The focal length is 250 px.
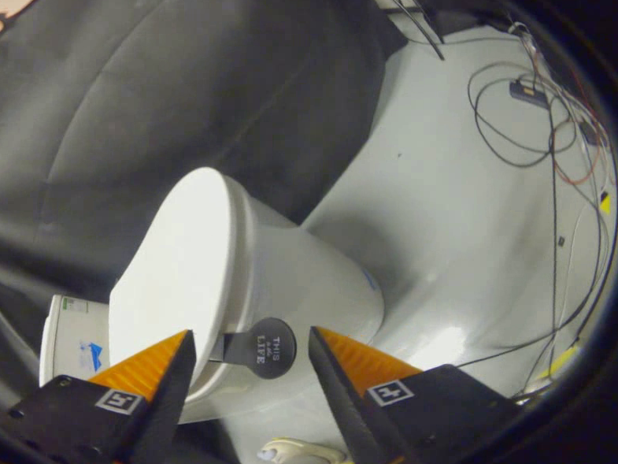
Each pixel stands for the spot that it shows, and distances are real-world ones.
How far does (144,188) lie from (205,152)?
17.0 cm

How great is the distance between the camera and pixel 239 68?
361mm

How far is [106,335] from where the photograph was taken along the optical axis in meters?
0.364

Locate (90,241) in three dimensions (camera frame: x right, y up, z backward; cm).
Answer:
(-56.4, -3.7, -48.4)

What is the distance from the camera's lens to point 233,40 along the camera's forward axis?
32.2 cm

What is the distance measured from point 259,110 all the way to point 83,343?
0.656 meters

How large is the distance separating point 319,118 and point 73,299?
2.352 ft

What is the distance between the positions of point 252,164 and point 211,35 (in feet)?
1.063

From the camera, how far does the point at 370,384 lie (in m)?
0.082

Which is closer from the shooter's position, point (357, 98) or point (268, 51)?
point (268, 51)

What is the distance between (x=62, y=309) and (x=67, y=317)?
2.5 cm

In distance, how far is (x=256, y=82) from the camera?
0.385 metres

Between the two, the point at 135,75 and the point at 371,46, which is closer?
the point at 135,75

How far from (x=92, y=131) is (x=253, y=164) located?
36.2 cm

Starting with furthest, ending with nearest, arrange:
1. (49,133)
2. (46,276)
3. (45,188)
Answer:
(46,276) > (45,188) > (49,133)

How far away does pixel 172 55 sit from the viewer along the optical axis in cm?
30.2

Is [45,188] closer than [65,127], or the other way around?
[65,127]

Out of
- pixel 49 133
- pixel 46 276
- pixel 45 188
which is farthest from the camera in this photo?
pixel 46 276

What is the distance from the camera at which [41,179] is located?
1.069ft

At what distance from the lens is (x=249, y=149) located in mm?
470

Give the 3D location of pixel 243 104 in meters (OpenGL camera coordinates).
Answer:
(-0.111, 0.275, -0.408)

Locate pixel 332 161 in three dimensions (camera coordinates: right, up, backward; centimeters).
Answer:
(5.6, 17.2, -52.7)

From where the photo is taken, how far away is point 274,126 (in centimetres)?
45.3
